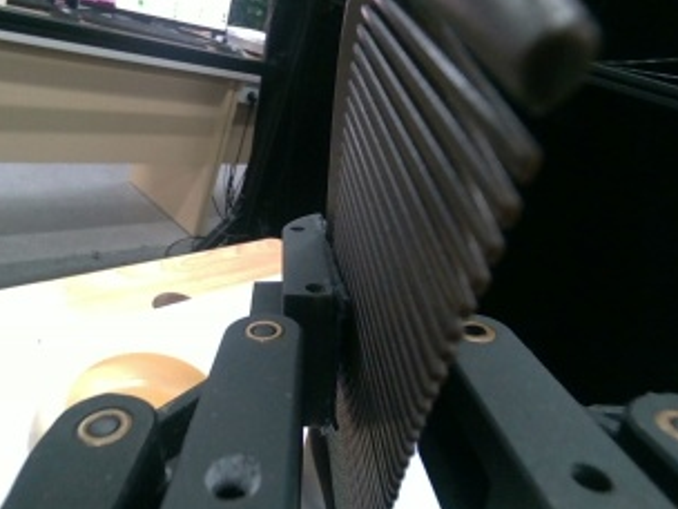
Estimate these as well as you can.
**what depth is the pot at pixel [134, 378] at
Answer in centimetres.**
26.4 cm

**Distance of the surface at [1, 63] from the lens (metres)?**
1.214 m

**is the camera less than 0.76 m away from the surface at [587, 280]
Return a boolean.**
False

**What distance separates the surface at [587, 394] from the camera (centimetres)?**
116.8 cm

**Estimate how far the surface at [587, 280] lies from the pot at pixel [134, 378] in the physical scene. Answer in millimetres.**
1088 mm

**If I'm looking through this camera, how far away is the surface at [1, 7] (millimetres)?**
860 mm

